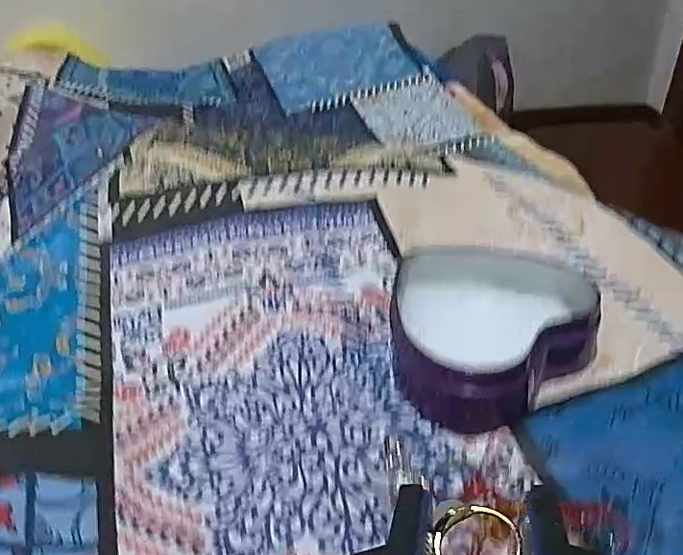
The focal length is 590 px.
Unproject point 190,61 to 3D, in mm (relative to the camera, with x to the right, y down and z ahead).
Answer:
(-399, -544, 1398)

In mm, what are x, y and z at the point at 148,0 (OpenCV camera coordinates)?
(-493, -663, 1264)

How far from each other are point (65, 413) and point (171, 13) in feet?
4.303

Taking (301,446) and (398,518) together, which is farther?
(301,446)

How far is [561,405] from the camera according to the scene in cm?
23.7

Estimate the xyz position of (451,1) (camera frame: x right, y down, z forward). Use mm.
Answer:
(270, -796, 1547)

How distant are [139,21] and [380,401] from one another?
4.398 ft

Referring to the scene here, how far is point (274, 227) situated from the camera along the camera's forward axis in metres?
0.352

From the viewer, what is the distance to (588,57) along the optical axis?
1825 millimetres

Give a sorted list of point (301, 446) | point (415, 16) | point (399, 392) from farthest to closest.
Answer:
point (415, 16), point (399, 392), point (301, 446)

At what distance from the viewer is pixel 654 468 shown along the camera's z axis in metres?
0.203

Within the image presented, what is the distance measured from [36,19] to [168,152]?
44.59 inches

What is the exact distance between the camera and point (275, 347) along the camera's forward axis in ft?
0.935

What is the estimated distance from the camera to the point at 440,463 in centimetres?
22.4

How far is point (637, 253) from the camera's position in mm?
339

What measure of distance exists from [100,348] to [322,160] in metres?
0.200

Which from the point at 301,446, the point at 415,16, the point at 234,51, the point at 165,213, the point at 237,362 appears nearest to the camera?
the point at 301,446

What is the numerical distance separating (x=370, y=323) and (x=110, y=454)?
143mm

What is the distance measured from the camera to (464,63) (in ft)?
4.836

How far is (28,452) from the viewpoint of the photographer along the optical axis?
20.6cm

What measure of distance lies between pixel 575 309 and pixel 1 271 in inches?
12.70

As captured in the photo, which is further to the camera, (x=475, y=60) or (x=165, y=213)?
(x=475, y=60)

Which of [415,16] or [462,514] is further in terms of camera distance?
[415,16]
